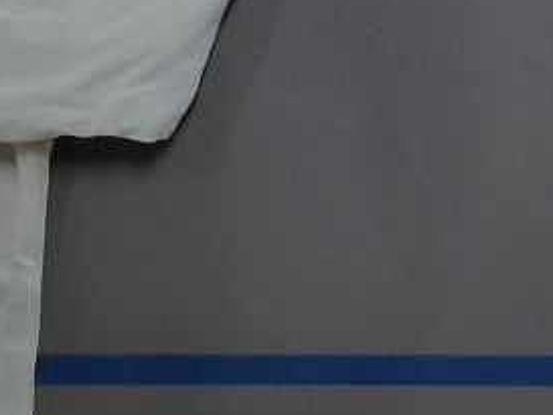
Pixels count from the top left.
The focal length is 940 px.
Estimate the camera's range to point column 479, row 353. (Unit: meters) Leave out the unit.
0.302

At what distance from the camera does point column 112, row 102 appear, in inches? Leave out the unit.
11.7

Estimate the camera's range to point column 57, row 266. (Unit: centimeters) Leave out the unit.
31.0

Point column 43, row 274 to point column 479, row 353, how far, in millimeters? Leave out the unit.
143

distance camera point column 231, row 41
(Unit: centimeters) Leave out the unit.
30.6

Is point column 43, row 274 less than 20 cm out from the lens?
Nope

